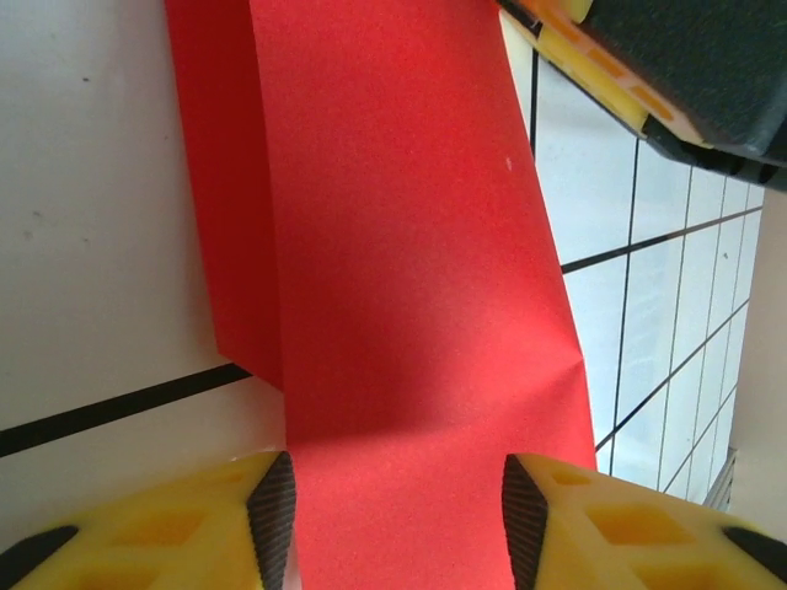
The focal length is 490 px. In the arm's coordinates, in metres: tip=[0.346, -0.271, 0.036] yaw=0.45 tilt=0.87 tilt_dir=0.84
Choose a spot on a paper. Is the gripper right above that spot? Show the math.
Paper: pixel (406, 247)
Spot straight below the gripper: (332, 443)
Error right in the image ≈ 0.026 m
Error up in the image ≈ 0.042 m
Image right, in the arm's axes = (cos(yaw), sin(yaw)) = (cos(0.45), sin(0.45)) = (0.900, 0.435)
Image up, in the arm's axes = (-sin(yaw), cos(yaw)) = (-0.435, 0.900)
Move = error right × image right + error up × image up = 0.026 × (0.900, 0.435) + 0.042 × (-0.435, 0.900) = (0.005, 0.049) m
Target = tip + move = (0.346, -0.271) + (0.005, 0.049) = (0.351, -0.222) m
Distance to move = √(0.005² + 0.049²) = 0.049 m
Lined up (within 0.02 m)? 0.049 ≥ 0.02, so no
